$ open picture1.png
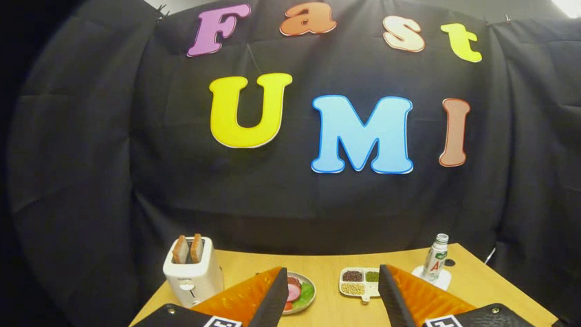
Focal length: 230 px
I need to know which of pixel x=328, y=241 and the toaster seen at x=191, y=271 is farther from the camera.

pixel x=328, y=241

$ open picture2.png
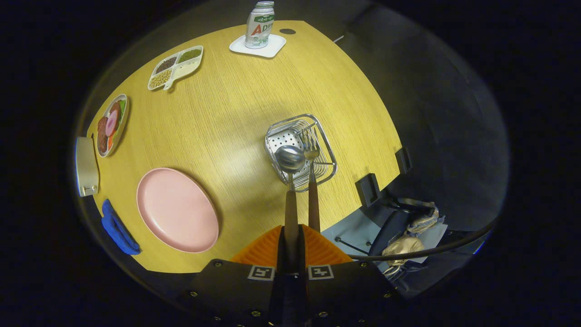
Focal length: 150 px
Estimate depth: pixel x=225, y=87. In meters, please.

0.254

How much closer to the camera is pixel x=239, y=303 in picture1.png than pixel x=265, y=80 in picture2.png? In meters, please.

0.187

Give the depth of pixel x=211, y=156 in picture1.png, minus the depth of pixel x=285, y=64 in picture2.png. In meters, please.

0.519

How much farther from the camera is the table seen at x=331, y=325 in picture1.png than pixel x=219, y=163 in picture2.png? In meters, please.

0.149

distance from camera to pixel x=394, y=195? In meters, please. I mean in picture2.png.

0.989

